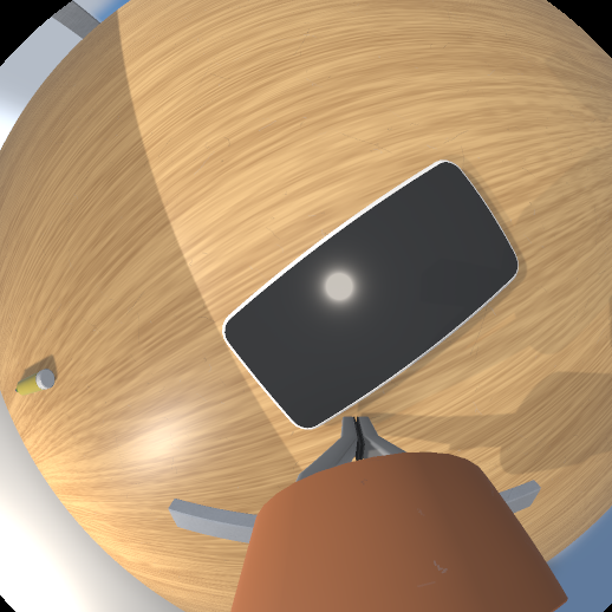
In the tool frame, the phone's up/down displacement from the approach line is 6.5 centimetres up.
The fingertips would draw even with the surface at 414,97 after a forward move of 0.7 centimetres.
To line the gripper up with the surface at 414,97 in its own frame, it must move 18.1 centimetres up.
